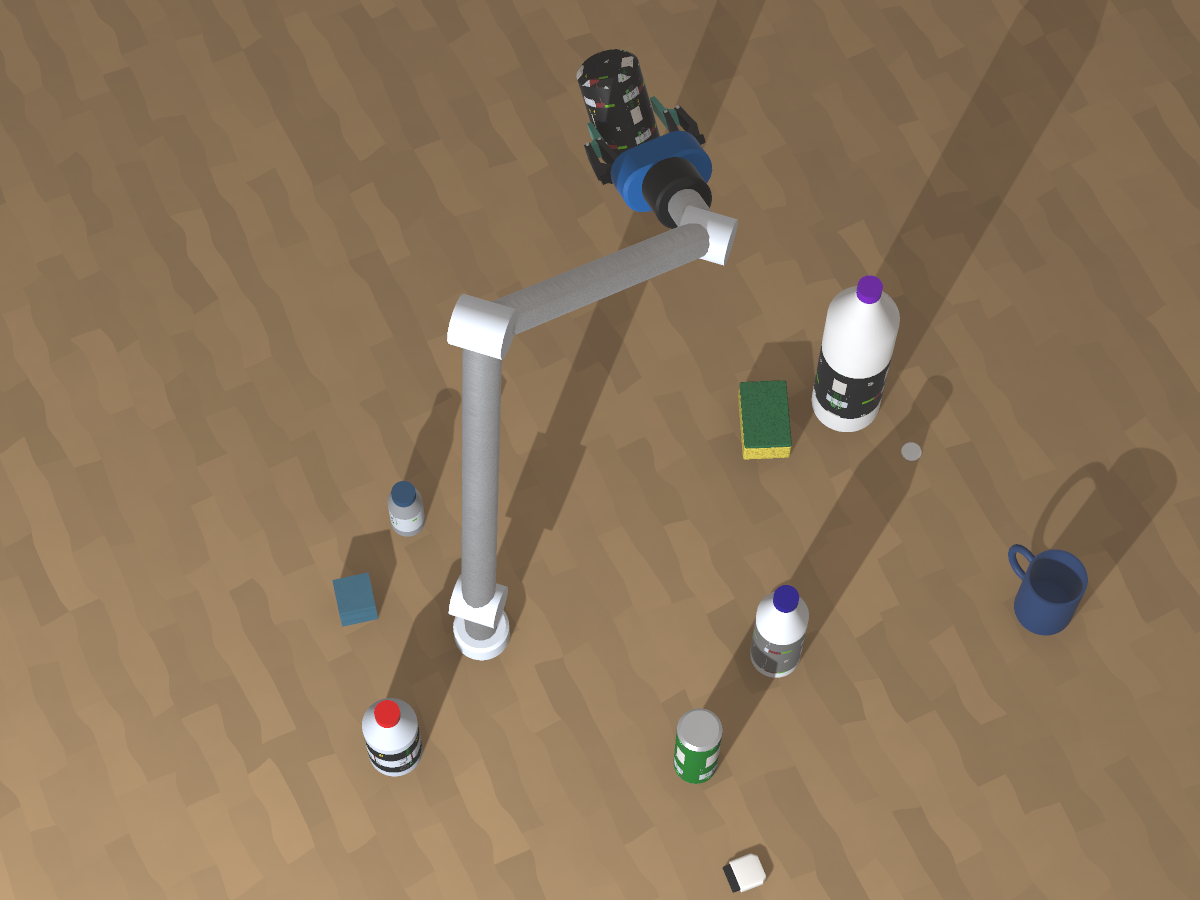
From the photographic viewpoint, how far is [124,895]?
2.977m

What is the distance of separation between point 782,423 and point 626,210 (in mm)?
389

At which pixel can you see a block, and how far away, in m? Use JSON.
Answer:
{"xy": [355, 599], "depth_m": 3.086}

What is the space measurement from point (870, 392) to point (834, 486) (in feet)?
0.458

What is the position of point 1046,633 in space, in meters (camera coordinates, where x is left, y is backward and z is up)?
(-0.552, -3.113, -0.227)

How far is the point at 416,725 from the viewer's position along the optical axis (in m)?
2.961

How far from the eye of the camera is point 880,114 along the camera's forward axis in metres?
3.435

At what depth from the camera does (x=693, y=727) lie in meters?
2.927

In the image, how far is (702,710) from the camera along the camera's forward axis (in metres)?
2.935

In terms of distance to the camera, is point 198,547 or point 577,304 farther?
point 198,547

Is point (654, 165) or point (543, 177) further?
point (543, 177)

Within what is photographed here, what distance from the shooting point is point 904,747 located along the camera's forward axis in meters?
3.058

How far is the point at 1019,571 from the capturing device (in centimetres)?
312.4

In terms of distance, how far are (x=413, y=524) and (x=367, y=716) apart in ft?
0.950

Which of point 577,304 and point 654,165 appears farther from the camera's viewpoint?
point 654,165

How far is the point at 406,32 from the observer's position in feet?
11.441

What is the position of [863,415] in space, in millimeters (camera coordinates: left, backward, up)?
(-335, -3197, 44)

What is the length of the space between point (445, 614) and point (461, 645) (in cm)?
6.5
